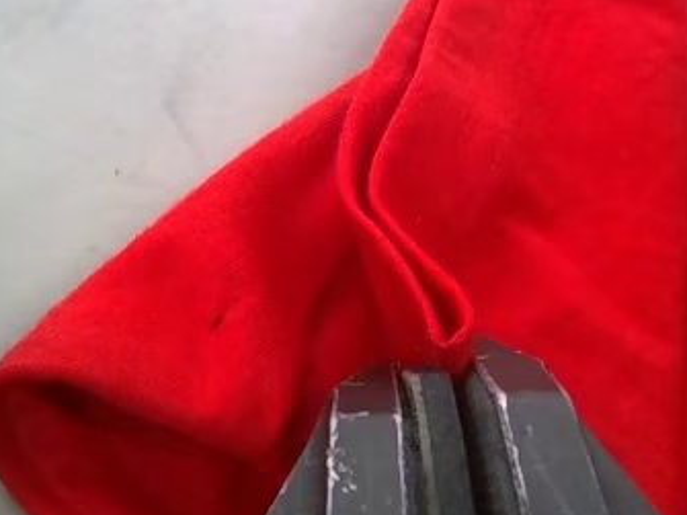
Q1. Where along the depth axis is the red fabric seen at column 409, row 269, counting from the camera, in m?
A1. Roughly 0.098 metres.

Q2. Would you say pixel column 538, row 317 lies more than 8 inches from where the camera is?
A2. Nope.

